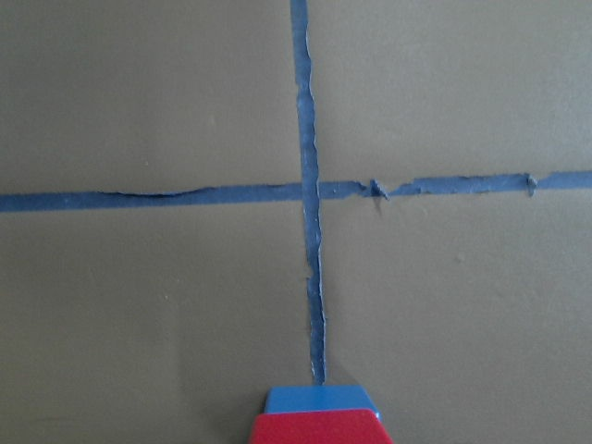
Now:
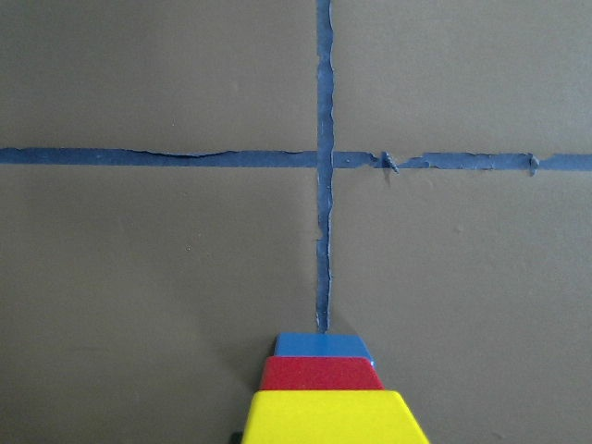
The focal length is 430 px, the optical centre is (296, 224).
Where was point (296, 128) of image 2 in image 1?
[277, 159]
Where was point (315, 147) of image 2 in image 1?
[300, 178]
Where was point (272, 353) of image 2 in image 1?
[262, 411]
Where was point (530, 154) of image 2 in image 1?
[526, 174]
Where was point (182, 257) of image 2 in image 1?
[159, 306]
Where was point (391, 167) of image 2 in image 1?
[382, 195]
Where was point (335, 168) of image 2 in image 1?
[321, 200]
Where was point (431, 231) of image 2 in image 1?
[430, 262]
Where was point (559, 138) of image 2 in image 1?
[555, 156]
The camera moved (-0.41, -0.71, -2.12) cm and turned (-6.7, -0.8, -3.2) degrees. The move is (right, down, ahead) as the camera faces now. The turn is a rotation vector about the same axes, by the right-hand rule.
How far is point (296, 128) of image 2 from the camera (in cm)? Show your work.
Match in image 1: (277, 159)
Lens distortion: small
Without the rotation = (277, 159) rotated by (6.7, 0.8, 3.2) degrees = (288, 106)
Parallax in y = 106 - 128 = -22 px
Pixels from centre = 106 - 224 = -118 px
Depth = (focal length * move down - pixels from centre * move ahead) / parallax = (430 * (-0.71) - (-118) * (-2.12)) / (-22) = (-305.3 - 250.16) / (-22) = -555.46 / (-22) = 25.2 cm
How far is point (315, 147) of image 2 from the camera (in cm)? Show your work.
Match in image 1: (300, 178)
Lens distortion: small
Without the rotation = (300, 178) rotated by (6.7, 0.8, 3.2) degrees = (310, 127)
Parallax in y = 127 - 147 = -20 px
Pixels from centre = 127 - 224 = -97 px
Depth = (focal length * move down - pixels from centre * move ahead) / parallax = (430 * (-0.71) - (-97) * (-2.12)) / (-20) = (-305.3 - 205.64) / (-20) = -510.94 / (-20) = 25.5 cm
